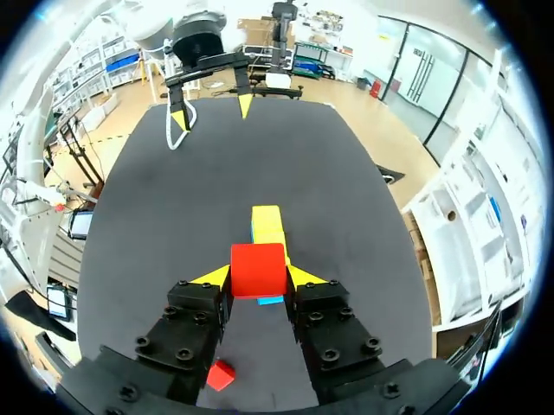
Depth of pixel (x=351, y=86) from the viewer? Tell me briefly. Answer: Pixel (x=351, y=86) sits 334.3 cm from the camera.
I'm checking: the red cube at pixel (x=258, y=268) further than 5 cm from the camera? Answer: yep
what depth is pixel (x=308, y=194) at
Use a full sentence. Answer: The distance between the camera and pixel (x=308, y=194) comes out to 34.1 cm.
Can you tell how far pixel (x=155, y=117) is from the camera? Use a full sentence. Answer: In this image, the depth of pixel (x=155, y=117) is roughly 45.4 cm.
